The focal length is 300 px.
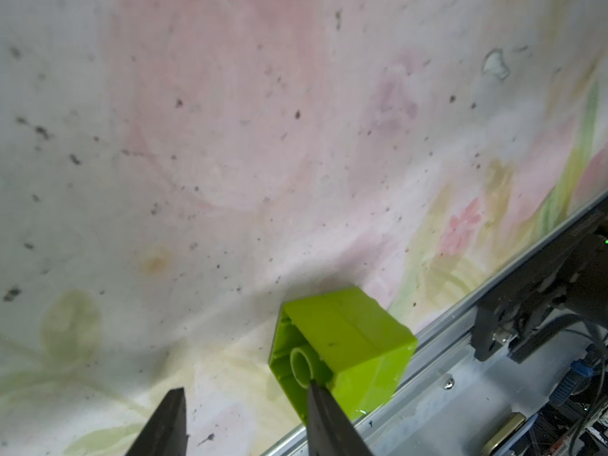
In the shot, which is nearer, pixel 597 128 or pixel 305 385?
pixel 305 385

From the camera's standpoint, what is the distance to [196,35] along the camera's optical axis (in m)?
0.059

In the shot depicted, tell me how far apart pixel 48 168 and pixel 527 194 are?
0.216 m

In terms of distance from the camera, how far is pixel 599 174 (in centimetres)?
24.0

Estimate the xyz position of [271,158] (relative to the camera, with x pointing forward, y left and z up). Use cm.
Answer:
(8.2, 1.0, 1.8)

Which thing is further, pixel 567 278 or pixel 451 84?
pixel 567 278

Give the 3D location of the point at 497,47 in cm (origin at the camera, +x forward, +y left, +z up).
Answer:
(11.8, -6.4, 5.7)

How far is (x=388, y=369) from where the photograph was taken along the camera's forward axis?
103 mm

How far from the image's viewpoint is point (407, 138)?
0.111 m

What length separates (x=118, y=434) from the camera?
0.091 meters

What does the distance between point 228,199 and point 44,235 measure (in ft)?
0.141

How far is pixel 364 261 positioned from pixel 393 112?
0.053m

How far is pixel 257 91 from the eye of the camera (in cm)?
7.2

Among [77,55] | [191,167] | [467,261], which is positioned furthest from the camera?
[467,261]

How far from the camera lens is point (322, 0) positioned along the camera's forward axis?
73 millimetres

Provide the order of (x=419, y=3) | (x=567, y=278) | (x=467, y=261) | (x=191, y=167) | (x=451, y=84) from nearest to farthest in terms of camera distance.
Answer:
(x=191, y=167)
(x=419, y=3)
(x=451, y=84)
(x=467, y=261)
(x=567, y=278)

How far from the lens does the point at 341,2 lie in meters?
0.076

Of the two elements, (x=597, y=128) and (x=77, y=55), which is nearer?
(x=77, y=55)

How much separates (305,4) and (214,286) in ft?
0.237

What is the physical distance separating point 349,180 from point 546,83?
103 millimetres

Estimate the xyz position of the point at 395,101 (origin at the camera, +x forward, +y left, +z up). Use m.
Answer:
(0.101, -0.026, 0.036)

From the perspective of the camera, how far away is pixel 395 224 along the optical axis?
0.426 ft

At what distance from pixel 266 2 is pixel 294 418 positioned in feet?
0.535
